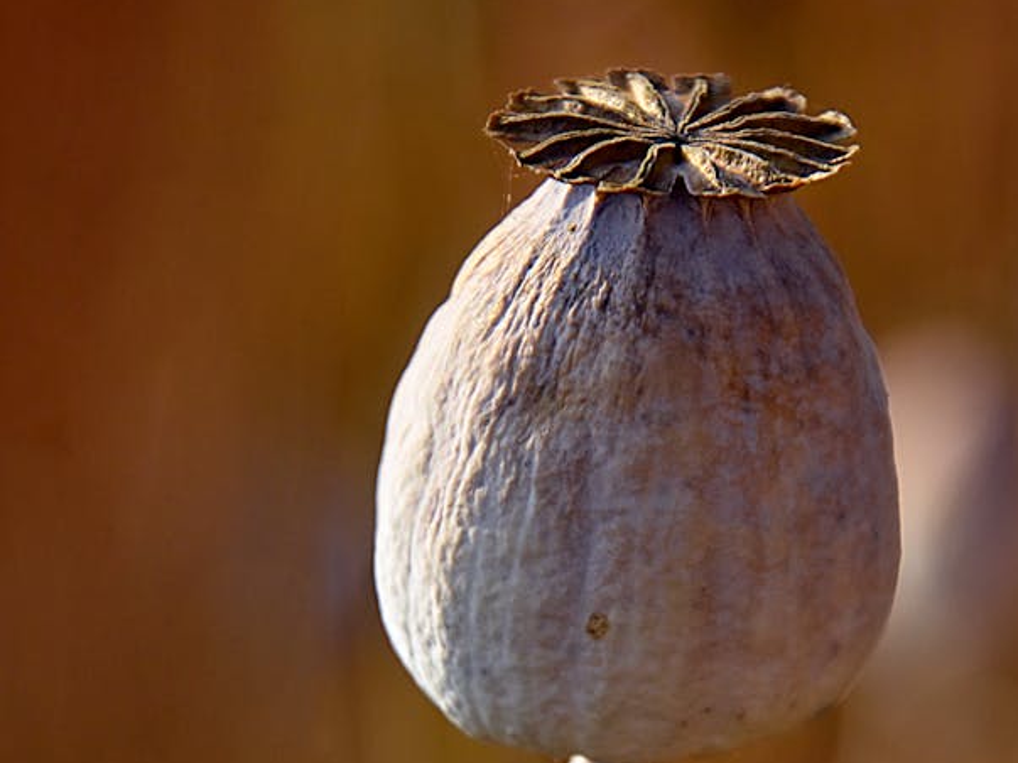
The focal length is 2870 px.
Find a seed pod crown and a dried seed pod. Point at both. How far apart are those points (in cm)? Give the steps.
Seed pod crown: pixel (674, 134), depth ~ 19.7 cm
Dried seed pod: pixel (640, 438), depth ~ 19.1 cm
Difference across the image ~ 2.2 cm
Depth difference = 19.7 - 19.1 = 0.6 cm
Straight-line distance = sqrt(difference across the image**2 + depth difference**2) = sqrt(2.2**2 + 0.6**2) = 2.3 cm
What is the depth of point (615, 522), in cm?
19.2
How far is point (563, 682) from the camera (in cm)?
19.6
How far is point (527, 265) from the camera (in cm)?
19.7
